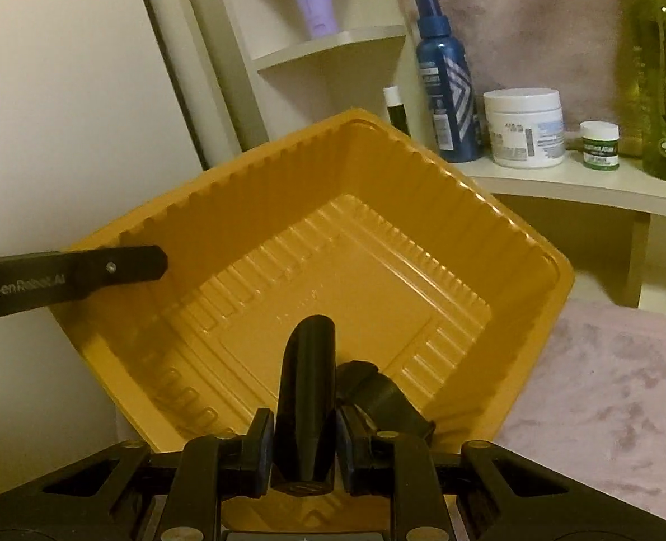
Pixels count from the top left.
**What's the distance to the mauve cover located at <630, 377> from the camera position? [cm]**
Approximately 21.0 cm.

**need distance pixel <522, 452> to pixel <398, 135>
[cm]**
Approximately 24.0 cm.

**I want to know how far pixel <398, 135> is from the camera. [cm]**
Approximately 31.3 cm.

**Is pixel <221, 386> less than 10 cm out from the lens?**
No.

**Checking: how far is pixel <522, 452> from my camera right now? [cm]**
Approximately 19.4 cm.

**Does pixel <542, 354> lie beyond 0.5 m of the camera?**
No.

